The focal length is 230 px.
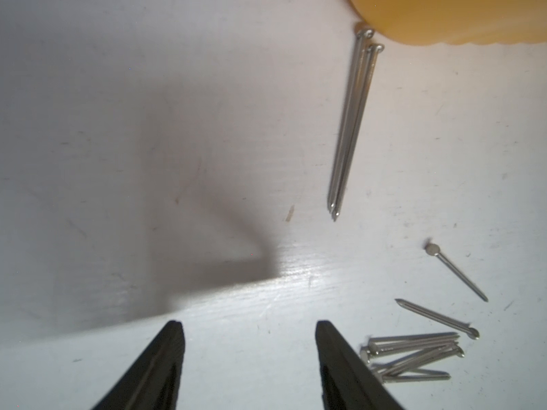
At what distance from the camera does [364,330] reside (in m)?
0.14

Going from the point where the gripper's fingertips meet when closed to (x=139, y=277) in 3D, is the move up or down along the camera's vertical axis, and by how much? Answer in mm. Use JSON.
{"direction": "up", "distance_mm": 20}

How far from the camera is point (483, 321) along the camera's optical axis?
179 mm

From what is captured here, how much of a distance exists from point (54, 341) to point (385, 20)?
0.18 meters

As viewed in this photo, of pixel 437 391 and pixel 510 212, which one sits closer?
pixel 510 212

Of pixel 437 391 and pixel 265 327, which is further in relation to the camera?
pixel 437 391

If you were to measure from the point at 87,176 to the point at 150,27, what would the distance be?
5.5cm

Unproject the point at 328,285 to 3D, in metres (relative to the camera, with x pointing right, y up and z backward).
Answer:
(0.028, -0.040, -0.127)

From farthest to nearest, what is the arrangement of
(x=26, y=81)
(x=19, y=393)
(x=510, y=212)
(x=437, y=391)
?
(x=437, y=391) > (x=510, y=212) > (x=19, y=393) > (x=26, y=81)

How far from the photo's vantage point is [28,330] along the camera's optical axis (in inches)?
3.32

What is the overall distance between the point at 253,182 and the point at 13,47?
9.1cm

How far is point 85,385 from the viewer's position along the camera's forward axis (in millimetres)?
97

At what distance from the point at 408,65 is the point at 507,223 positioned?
0.12 metres

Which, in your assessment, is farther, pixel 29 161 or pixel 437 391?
pixel 437 391

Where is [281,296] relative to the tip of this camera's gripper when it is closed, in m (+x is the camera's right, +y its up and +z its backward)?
(0.012, 0.005, -0.023)

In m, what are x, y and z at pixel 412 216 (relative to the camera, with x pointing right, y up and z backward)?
(0.075, -0.006, -0.135)

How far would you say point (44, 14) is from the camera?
6.6 centimetres

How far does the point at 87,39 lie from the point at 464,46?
0.16 metres

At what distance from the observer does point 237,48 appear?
8.7cm

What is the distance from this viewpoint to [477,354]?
0.19m

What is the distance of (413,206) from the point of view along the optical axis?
0.13 metres

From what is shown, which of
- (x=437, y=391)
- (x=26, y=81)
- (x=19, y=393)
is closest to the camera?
(x=26, y=81)

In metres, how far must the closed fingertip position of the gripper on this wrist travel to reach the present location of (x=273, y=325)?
0.03

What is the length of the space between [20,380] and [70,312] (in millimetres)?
35

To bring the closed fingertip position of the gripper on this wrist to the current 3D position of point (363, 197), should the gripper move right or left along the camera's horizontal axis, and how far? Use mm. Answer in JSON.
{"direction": "right", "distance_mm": 54}

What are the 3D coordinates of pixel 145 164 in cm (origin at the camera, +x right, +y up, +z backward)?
(-5.0, 1.5, -8.5)

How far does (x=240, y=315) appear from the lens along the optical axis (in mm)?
114
